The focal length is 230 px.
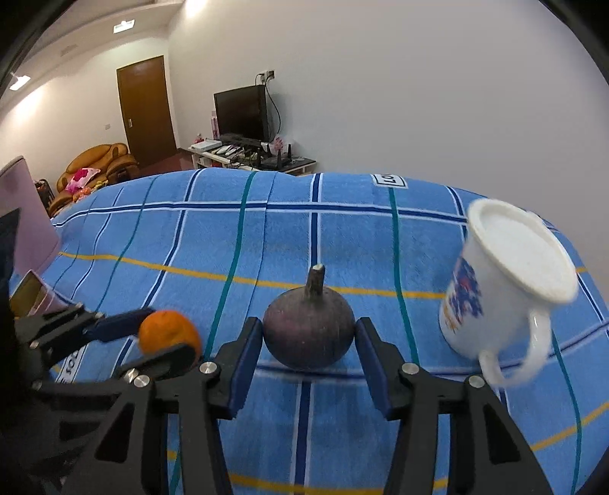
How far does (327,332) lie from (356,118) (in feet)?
4.144

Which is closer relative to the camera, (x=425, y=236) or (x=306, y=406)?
(x=306, y=406)

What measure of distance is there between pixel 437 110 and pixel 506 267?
1.010 metres

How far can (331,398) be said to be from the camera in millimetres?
138

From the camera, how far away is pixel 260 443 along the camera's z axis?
11.3cm

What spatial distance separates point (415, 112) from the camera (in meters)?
0.810

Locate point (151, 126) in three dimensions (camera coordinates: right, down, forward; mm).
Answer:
(-2704, -2354, 2885)

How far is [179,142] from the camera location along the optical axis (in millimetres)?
3332

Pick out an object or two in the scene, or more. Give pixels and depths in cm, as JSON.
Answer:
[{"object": "orange", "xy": [168, 330], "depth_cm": 13.9}, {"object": "purple fruit", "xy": [308, 334], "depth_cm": 10.2}, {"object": "mug", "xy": [506, 285], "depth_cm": 9.8}]

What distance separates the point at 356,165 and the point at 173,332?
1.291m

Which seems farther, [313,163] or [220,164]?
[220,164]

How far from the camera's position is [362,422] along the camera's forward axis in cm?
12.2

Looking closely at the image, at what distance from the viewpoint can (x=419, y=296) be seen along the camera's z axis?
20.0 cm

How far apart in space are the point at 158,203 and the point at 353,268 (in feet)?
0.884

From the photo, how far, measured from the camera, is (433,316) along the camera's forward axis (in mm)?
183

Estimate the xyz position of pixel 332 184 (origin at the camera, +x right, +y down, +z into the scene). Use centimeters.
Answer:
(2.8, -8.6, 24.7)

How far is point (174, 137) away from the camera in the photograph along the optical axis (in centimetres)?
332.2

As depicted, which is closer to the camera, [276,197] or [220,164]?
[276,197]
